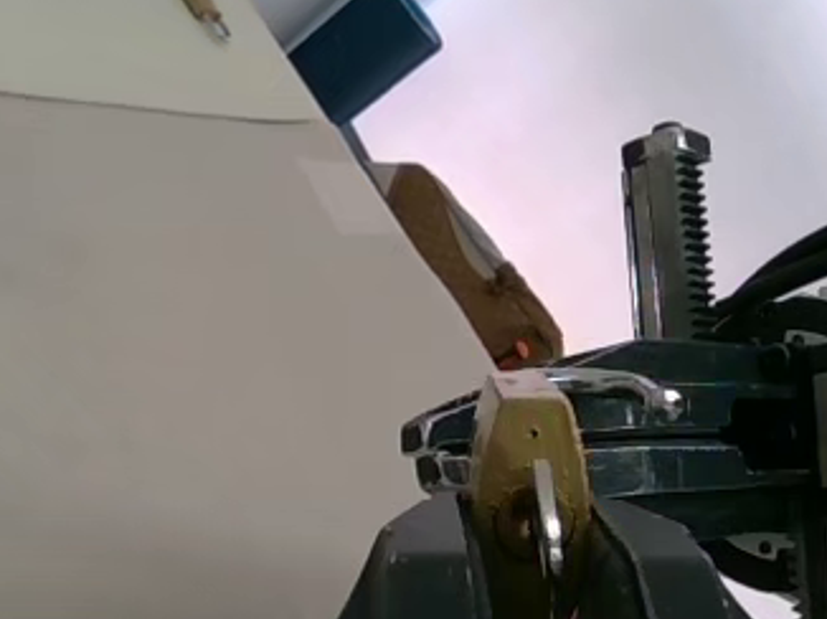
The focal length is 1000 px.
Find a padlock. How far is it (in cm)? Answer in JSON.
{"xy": [521, 485], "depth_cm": 9.6}
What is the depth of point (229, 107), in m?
0.576
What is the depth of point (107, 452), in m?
0.320
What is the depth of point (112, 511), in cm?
30.7
